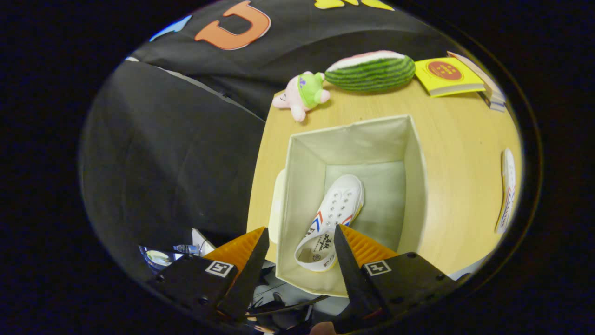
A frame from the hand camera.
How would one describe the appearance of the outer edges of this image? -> The outer edges are black, as the scene is visible only within a rounded, wide-angle view.
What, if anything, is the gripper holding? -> Nothing; its jaws are open
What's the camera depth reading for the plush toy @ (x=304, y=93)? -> 42.1 cm
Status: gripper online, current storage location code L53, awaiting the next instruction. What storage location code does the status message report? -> The reported storage location code is L53.
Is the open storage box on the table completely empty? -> No, there is a white shoe inside the box.
